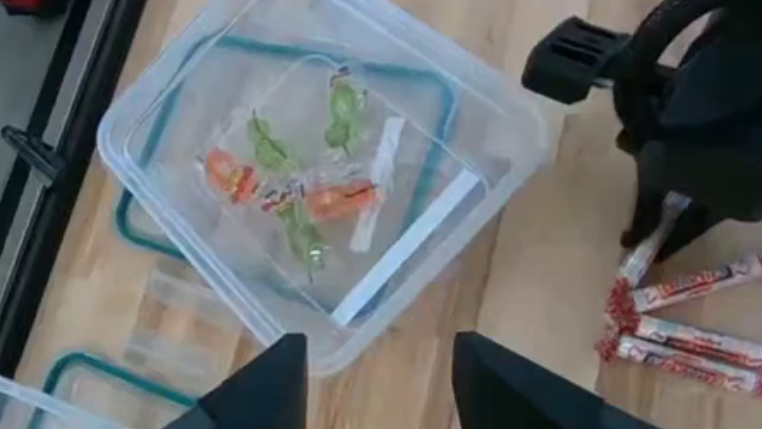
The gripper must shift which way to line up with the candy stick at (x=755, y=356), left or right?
Right
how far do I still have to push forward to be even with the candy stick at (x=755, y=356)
6 in
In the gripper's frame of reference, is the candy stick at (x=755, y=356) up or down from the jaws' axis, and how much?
Down 3 in
